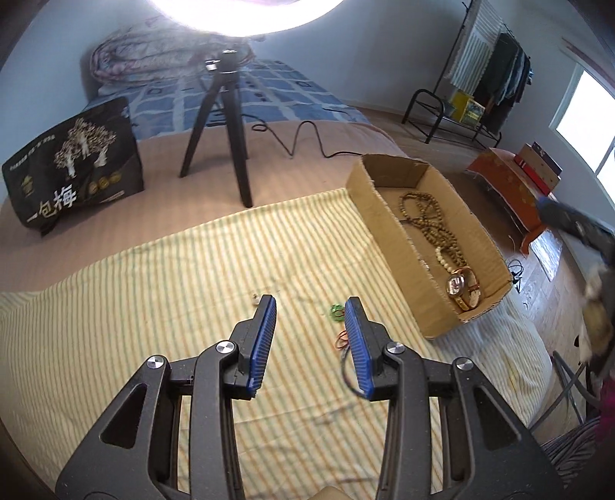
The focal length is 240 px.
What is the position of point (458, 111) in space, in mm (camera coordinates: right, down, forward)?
(1336, -1167, 1553)

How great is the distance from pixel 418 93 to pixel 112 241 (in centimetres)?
224.7

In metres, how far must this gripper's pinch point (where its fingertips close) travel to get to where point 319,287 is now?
0.123

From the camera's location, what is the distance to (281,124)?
0.476m

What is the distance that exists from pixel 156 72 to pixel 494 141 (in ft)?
11.108

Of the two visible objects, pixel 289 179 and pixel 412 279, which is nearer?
pixel 412 279

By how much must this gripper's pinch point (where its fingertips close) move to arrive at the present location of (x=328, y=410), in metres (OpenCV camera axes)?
(0.018, 0.116, 0.044)

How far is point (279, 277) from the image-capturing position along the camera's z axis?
25.0 cm

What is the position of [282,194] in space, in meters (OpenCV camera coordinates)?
(-0.037, -0.070, 0.339)

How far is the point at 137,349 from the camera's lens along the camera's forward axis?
0.163 metres

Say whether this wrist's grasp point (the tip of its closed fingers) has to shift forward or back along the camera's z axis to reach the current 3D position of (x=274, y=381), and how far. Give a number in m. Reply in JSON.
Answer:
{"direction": "forward", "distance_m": 0.052}

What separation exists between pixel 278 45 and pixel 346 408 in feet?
5.653

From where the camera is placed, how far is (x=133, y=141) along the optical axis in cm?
23.0

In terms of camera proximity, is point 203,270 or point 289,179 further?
point 289,179

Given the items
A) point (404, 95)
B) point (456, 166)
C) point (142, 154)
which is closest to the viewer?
point (142, 154)

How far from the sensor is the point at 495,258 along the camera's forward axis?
279 mm

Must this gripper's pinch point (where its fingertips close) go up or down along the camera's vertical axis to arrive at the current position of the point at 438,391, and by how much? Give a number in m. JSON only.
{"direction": "down", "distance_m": 0.017}

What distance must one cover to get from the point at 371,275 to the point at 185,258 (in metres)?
0.214

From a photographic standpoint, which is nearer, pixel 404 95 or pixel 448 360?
pixel 448 360

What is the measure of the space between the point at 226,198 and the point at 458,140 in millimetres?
2638

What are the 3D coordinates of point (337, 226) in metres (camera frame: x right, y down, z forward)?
(0.038, -0.022, 0.313)

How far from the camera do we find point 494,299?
236 mm

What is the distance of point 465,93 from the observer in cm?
142.2

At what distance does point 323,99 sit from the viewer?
0.726 meters

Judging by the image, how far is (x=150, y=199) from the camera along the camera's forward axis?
0.921 feet

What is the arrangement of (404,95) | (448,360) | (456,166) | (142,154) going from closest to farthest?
(448,360) → (142,154) → (456,166) → (404,95)

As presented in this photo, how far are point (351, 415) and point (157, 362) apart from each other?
0.612ft
